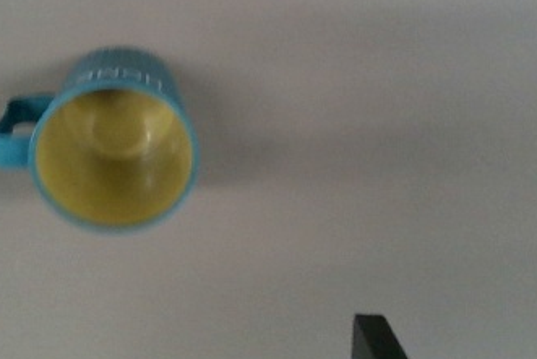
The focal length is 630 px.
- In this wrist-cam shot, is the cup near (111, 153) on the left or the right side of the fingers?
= left
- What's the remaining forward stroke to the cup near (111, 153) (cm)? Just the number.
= 24.9
